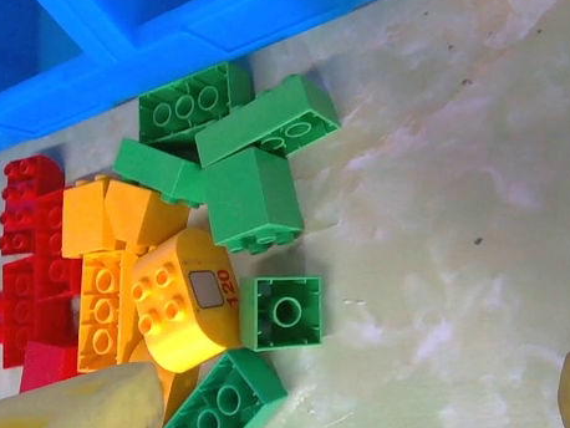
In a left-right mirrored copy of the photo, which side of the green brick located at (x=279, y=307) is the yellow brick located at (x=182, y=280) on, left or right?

right

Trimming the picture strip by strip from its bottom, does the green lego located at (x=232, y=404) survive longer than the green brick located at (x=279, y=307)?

no

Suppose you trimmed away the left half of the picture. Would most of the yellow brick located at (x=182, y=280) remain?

no

